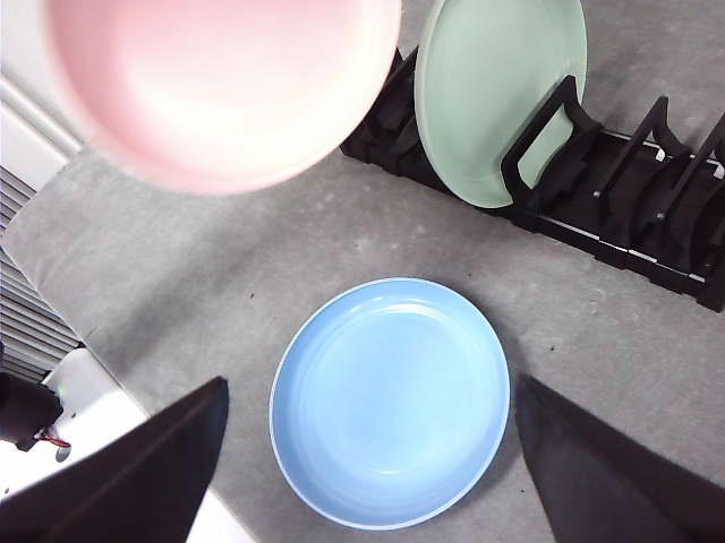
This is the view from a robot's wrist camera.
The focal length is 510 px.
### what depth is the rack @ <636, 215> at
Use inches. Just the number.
15.9

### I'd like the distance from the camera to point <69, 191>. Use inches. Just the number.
29.9

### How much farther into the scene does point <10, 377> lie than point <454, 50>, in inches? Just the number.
4.8

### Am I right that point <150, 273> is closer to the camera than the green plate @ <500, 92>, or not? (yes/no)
No

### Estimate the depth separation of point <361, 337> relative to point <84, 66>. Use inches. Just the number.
6.6

